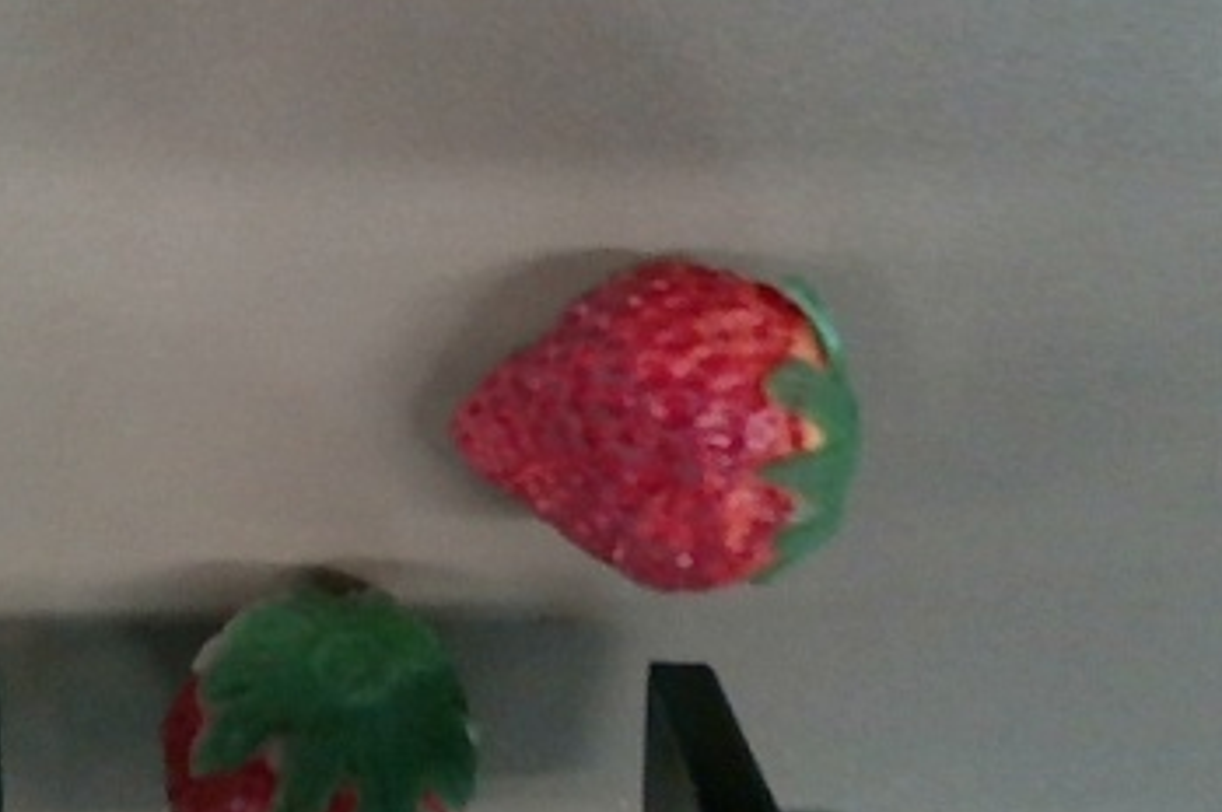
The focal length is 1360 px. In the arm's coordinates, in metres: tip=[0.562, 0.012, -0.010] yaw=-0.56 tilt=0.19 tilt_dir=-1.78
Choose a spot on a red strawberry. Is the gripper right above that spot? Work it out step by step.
Red strawberry: at (674, 425)
Where the gripper would land: (332, 712)
Offset right in the picture ≈ 0.031 m
Offset up in the picture ≈ 0.052 m
Picture right, in the arm's axes = (cos(yaw), sin(yaw)) = (cos(-0.56), sin(-0.56)) = (0.847, -0.531)
Picture up, in the arm's axes = (-sin(yaw), cos(yaw)) = (0.531, 0.847)
Move = offset right * picture right + offset up * picture up = 0.031 * (0.847, -0.531) + 0.052 * (0.531, 0.847) = (0.054, 0.028) m
Goal = tip + move = (0.562, 0.012) + (0.054, 0.028) = (0.616, 0.040) m
Length of the move = sqrt(0.054^2 + 0.028^2) = 0.061 m
Lined up (within 0.02 m)? 0.061 >= 0.02, so no
